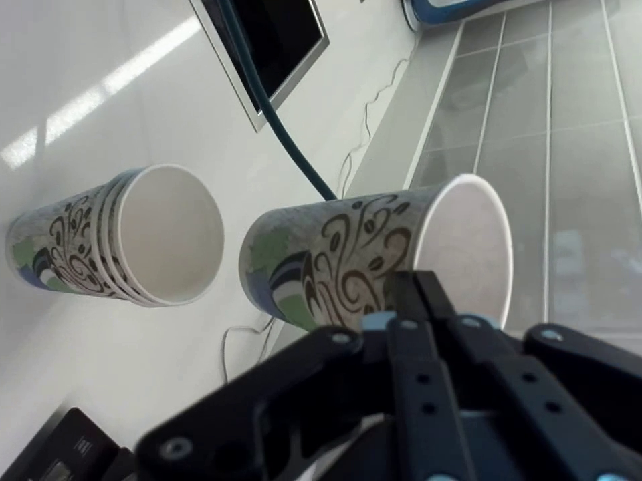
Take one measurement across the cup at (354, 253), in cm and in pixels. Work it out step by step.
True size ≈ 13.5 cm
Opposite edges: (239, 257), (511, 248)
Size in the image = √((511 − 239)² + (257 − 248)²) = 272 px
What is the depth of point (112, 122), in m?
0.42
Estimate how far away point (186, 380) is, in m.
0.47
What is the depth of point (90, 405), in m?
0.38
